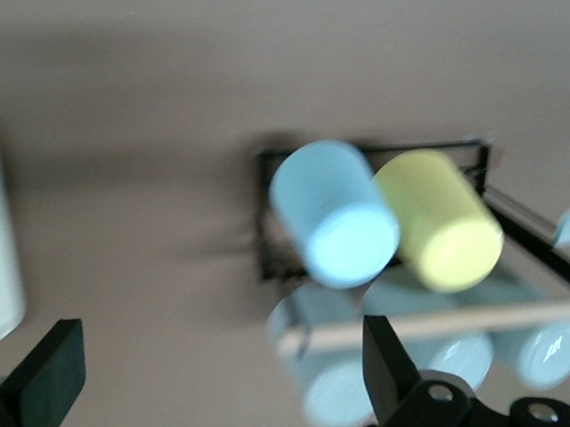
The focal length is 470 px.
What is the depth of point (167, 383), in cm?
49.9
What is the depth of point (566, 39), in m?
0.450
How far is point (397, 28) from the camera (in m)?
0.419
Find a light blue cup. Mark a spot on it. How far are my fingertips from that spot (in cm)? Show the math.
Where the fingertips would meet: pixel (226, 325), depth ≈ 16.4 cm
Light blue cup: pixel (340, 222), depth ≈ 28.5 cm
Ahead = object depth − fingertip depth = 28.5 − 16.4 = 12.1 cm
Right of the fingertips ≈ 6.1 cm
Down from the fingertips ≈ -1.7 cm
Distance = √(ahead² + right² + down²) = √(12.1² + 6.1² + (-1.7)²) = 13.7 cm
